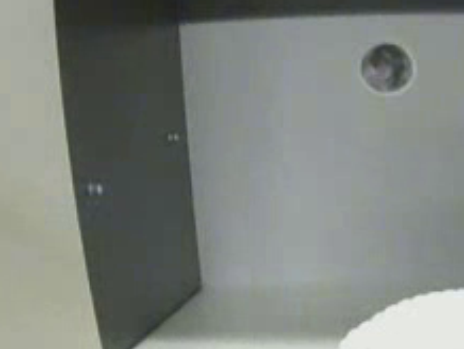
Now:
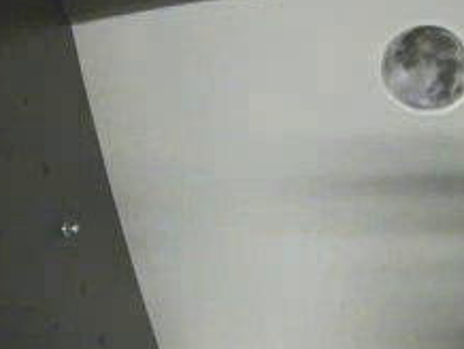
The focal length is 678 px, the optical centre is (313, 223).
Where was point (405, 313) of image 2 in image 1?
[362, 221]
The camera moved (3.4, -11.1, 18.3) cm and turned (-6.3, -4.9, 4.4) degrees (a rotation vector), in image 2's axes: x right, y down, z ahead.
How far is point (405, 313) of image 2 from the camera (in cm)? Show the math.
In image 1: (362, 221)
Lens distortion: too large to triangulate
Depth ≈ 31.8 cm
